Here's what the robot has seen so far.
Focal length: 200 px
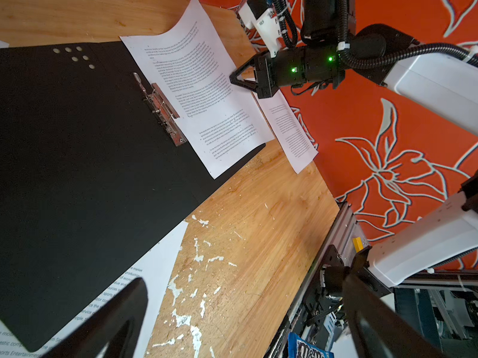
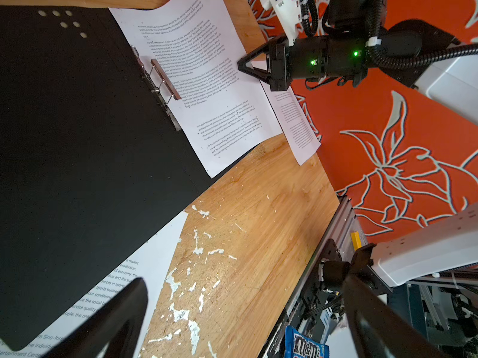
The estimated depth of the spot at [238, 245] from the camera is 36.8 cm.
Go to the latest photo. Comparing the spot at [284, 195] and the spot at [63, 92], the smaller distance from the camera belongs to the spot at [63, 92].
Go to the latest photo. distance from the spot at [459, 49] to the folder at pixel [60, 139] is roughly 46.6 cm
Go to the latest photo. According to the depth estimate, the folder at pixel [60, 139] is 24.0 cm from the camera.
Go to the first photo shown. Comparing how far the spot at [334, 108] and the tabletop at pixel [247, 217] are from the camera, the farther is the spot at [334, 108].
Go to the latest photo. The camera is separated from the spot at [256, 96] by 50.6 cm.
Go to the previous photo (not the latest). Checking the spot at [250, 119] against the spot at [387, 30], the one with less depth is the spot at [387, 30].
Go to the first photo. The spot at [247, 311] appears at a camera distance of 36.0 cm.
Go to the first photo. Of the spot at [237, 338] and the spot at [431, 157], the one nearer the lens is the spot at [237, 338].
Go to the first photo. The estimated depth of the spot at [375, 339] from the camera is 7.5 cm.
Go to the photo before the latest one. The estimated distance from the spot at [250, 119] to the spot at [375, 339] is 48.9 cm.
